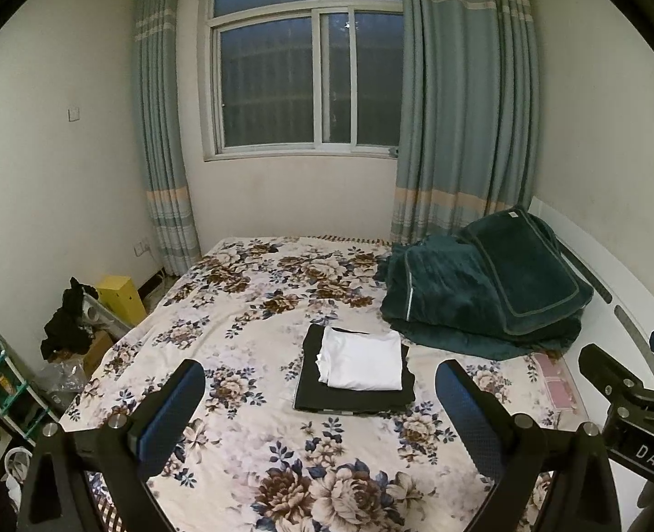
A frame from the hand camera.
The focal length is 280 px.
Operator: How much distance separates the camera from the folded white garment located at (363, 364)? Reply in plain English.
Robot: 2.3 feet, roughly.
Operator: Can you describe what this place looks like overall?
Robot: It's a bedroom with pale walls, a window and long curtains on either side of it. A bed fills most of the view with folded fabric items lying on it, and assorted belongings are piled on the floor to the left. Black robotic gripper parts reach in from the lower edges.
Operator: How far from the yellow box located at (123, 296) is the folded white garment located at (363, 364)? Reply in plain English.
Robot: Somewhere around 5.1 feet.
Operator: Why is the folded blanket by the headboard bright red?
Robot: The folded blanket by the headboard is actually dark teal green, not red.
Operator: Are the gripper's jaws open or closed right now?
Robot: They're open.
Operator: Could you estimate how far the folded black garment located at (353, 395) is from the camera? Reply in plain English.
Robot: Looks like 2.2 feet.
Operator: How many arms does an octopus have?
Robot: An octopus has eight arms.
